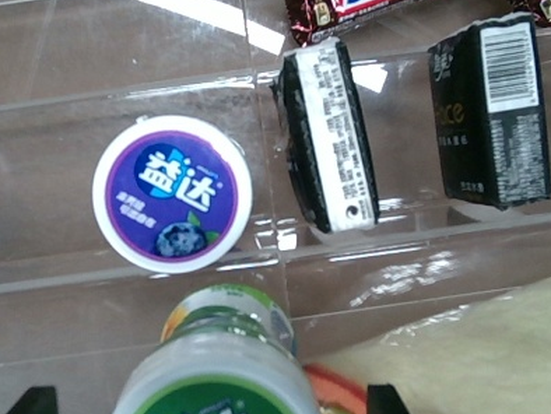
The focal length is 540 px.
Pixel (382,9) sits thirty-one centimetres from the camera.
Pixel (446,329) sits nineteen centimetres from the camera.
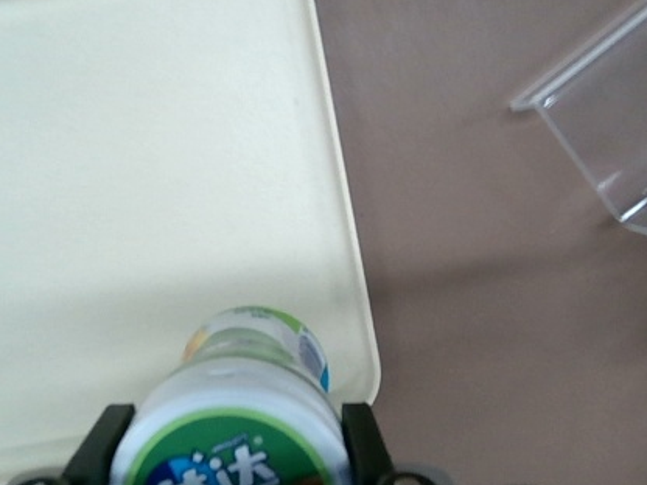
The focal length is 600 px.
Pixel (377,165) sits thirty-two centimetres from the camera.
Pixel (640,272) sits thirty-four centimetres from the camera.
